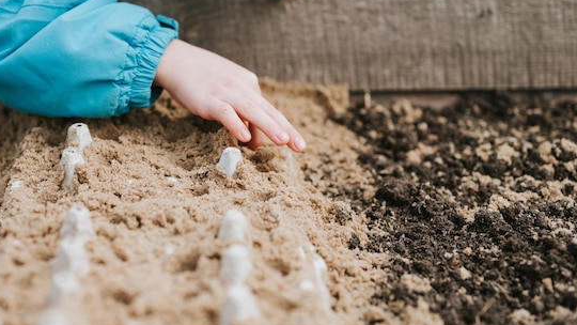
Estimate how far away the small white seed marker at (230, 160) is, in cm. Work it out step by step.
Opposite edges: (237, 148), (224, 173)
True size across the line of sight ≈ 2.1 cm
Apparent size = sqrt((237 - 224)^2 + (173 - 148)^2) = 28 px
Focal length ≈ 1310 px
Distance = focal length * true size / apparent size = 1310 * 2.1 / 28 = 98.2 cm
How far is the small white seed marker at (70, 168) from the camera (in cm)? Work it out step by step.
Opposite edges: (78, 151), (62, 185)
True size across the line of sight ≈ 2.7 cm
Apparent size = sqrt((78 - 62)^2 + (185 - 151)^2) = 38 px
Distance = focal length * true size / apparent size = 1310 * 2.7 / 38 = 93.1 cm
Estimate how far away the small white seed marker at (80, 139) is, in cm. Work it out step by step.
Opposite edges: (80, 122), (80, 151)
True size across the line of sight ≈ 2.2 cm
Apparent size = 151 - 122 = 29 px
Distance = focal length * true size / apparent size = 1310 * 2.2 / 29 = 99.4 cm
